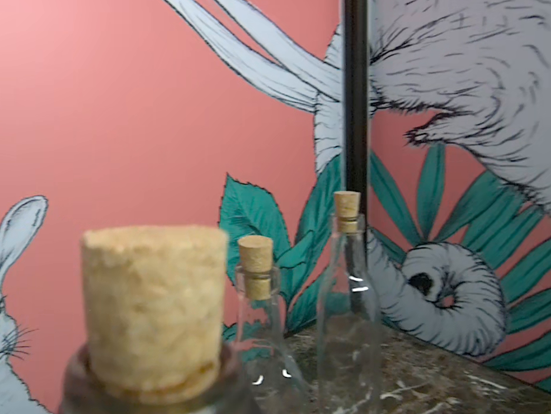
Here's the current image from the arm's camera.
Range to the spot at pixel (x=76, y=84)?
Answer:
The depth is 43.7cm.
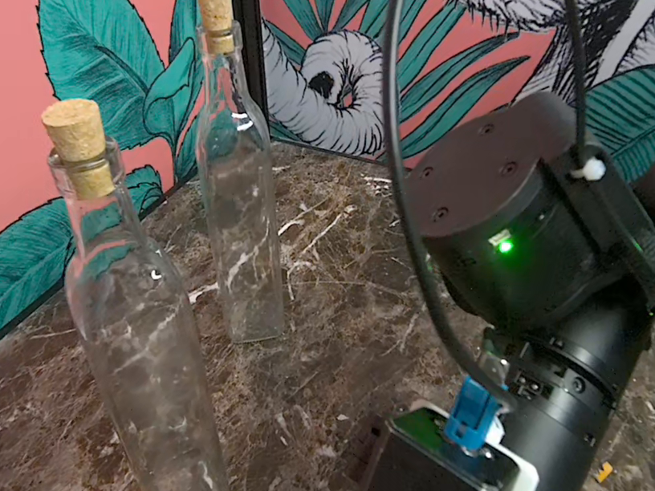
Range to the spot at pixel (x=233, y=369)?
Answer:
The depth is 46.8cm.
